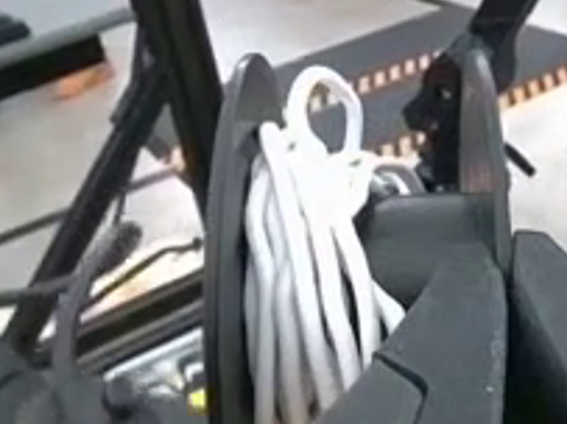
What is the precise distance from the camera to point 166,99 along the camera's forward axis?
698mm

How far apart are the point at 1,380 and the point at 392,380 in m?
0.301

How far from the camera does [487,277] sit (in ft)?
0.290

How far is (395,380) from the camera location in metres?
0.069

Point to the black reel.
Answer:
(230, 283)

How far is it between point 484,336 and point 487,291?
0.033ft

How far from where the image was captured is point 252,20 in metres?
4.054

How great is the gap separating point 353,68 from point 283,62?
0.349 metres

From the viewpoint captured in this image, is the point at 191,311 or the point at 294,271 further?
the point at 191,311

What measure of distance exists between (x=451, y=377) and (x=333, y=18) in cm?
387.7

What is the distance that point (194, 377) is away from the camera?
0.705m

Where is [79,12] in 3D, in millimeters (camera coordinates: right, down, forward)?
(-244, -245, 1135)

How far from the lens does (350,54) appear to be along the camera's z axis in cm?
341.9

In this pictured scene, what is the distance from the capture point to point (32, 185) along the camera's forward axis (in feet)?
9.889

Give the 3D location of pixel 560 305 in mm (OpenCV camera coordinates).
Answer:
(25, 9, 80)

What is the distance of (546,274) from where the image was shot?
0.288 ft
